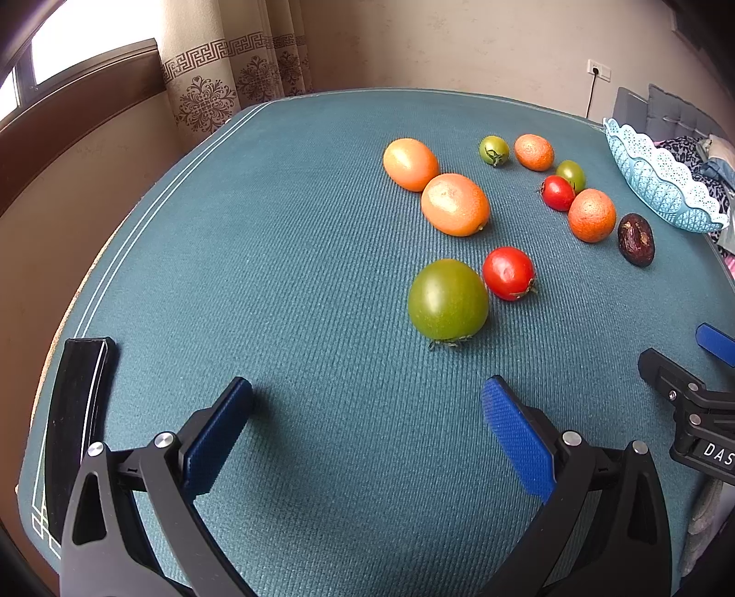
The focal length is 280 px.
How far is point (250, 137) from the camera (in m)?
0.295
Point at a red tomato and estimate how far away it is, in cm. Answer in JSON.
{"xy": [509, 274], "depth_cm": 12.5}
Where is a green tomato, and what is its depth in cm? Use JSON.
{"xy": [448, 297], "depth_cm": 10.8}
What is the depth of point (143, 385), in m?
0.119
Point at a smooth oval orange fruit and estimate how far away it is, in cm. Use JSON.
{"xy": [455, 206], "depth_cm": 14.6}
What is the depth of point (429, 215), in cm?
15.8
